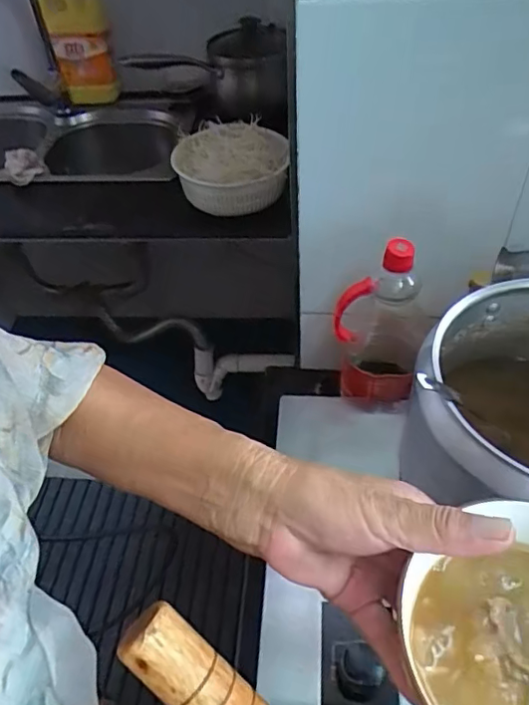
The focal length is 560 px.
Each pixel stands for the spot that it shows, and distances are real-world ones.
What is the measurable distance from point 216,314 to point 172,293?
148 millimetres

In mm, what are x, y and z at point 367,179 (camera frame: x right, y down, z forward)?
(205, -345, 1117)

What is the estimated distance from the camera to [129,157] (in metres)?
1.572

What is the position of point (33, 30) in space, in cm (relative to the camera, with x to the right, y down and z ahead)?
(-55.0, -76.7, 132.0)

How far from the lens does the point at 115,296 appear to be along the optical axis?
5.427ft

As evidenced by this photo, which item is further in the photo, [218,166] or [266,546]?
[218,166]

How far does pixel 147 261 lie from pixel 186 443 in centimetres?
132.2

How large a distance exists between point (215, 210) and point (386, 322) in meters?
0.393

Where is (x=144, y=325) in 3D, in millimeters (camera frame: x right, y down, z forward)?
(-358, -82, 1673)

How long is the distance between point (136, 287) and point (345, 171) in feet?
2.507

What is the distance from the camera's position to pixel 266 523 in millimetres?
301

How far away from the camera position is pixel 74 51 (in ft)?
4.615

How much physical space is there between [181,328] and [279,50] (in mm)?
733

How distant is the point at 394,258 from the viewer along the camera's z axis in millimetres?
622

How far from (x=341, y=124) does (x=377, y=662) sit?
851mm

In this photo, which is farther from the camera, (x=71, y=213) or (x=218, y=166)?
(x=71, y=213)

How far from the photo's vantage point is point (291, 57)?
56.5cm

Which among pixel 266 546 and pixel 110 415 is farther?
pixel 110 415

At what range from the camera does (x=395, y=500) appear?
0.281 metres

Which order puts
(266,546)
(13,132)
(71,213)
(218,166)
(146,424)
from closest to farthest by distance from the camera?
1. (266,546)
2. (146,424)
3. (218,166)
4. (71,213)
5. (13,132)

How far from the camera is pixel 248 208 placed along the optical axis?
37.70 inches

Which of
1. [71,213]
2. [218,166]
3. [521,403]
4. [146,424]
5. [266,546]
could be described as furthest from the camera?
[71,213]

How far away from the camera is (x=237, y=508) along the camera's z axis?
12.31 inches
